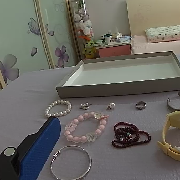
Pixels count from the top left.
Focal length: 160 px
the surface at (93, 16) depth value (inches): 88.7
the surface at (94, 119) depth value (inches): 12.5
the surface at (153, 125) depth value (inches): 10.2
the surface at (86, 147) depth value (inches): 10.1
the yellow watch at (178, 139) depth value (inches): 8.4
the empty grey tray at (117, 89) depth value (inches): 14.3
